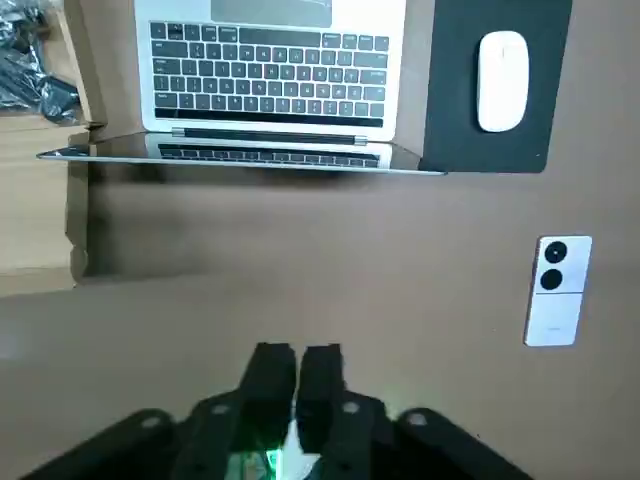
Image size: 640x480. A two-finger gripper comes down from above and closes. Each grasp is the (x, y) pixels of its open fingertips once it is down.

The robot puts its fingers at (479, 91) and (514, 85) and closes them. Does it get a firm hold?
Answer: No

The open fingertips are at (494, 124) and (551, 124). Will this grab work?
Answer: No

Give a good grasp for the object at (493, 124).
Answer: [[461, 97], [532, 83]]

